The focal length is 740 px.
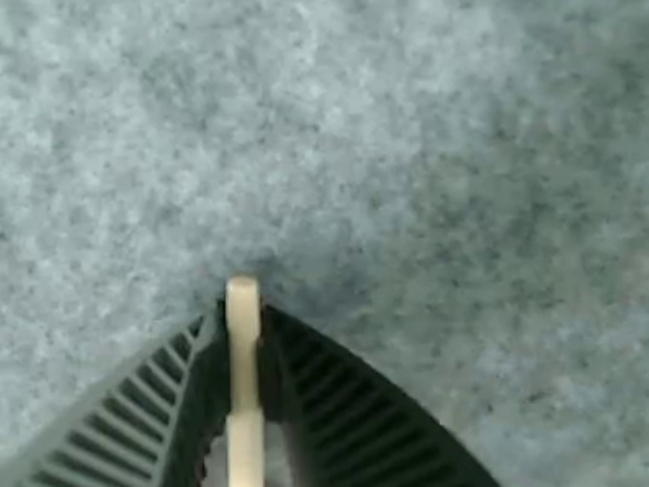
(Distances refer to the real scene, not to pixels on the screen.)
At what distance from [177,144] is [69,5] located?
0.023 metres

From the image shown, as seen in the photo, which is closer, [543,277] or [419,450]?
[419,450]

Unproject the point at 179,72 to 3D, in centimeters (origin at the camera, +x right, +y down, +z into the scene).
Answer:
(-2.0, -2.4, 10.3)

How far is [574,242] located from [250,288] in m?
0.053

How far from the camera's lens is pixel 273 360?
0.112 metres

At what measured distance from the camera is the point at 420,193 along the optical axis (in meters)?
0.115

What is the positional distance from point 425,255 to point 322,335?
2.1 cm

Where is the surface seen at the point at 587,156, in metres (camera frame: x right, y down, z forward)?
(0.041, -0.014, 0.116)

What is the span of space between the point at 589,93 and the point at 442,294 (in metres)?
0.038

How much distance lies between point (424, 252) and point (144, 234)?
0.144 feet

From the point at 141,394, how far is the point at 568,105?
2.98 inches

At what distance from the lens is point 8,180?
106 mm

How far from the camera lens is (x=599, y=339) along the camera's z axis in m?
0.129

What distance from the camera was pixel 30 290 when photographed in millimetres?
112

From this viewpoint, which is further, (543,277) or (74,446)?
(543,277)

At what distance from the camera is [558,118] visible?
0.113 m

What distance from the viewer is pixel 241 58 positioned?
4.09 inches

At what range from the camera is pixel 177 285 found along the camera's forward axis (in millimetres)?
115

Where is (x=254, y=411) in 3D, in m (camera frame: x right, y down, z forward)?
(-0.011, 0.027, 0.120)

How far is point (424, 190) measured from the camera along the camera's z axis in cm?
11.5

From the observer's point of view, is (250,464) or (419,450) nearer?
(419,450)
